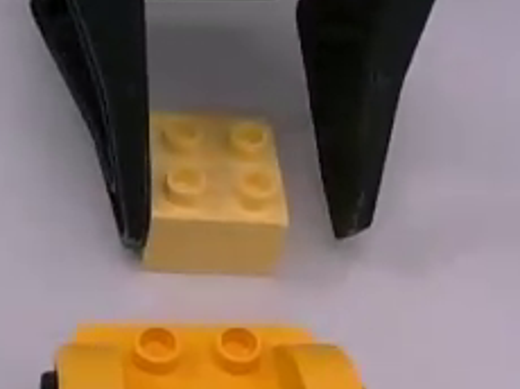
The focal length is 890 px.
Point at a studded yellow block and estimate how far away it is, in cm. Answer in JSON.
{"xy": [218, 206], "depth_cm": 20.4}
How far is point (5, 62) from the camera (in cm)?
25.5
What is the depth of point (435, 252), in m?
0.23
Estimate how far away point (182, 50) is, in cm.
26.8
